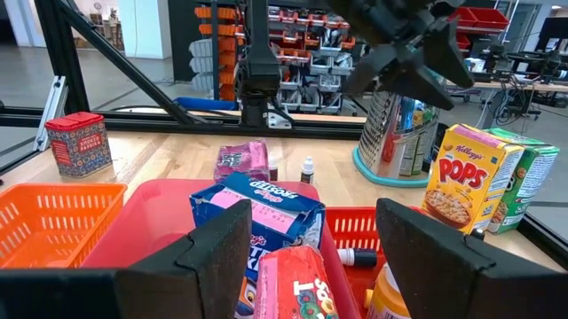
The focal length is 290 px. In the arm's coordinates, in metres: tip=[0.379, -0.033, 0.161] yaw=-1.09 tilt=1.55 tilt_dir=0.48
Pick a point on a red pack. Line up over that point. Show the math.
Red pack: pixel (295, 296)
Spot straight below the gripper: (306, 273)
Error right in the image ≈ -0.005 m
Error up in the image ≈ -0.010 m
Image right, in the arm's axes = (cos(yaw), sin(yaw)) = (cos(-1.09), sin(-1.09)) = (0.462, -0.887)
Image up, in the arm's axes = (-sin(yaw), cos(yaw)) = (0.887, 0.462)
Move = error right × image right + error up × image up = -0.005 × (0.462, -0.887) + (-0.010) × (0.887, 0.462) = (-0.011, 0.000) m
Target = tip + move = (0.379, -0.033) + (-0.011, 0.000) = (0.368, -0.033) m
Length of the move = √((-0.011)² + 0.000²) = 0.011 m
Already lined up (within 0.02 m)? 0.011 < 0.02, so yes
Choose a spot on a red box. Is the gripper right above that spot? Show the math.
Red box: pixel (75, 131)
Spot straight below the gripper: (306, 273)
Error right in the image ≈ -0.305 m
Error up in the image ≈ 0.291 m
Image right, in the arm's axes = (cos(yaw), sin(yaw)) = (cos(-1.09), sin(-1.09)) = (0.462, -0.887)
Image up, in the arm's axes = (-sin(yaw), cos(yaw)) = (0.887, 0.462)
Move = error right × image right + error up × image up = -0.305 × (0.462, -0.887) + 0.291 × (0.887, 0.462) = (0.117, 0.405) m
Target = tip + move = (0.379, -0.033) + (0.117, 0.405) = (0.496, 0.372) m
Length of the move = √(0.117² + 0.405²) = 0.422 m
Lined up (within 0.02 m)? 0.422 ≥ 0.02, so no
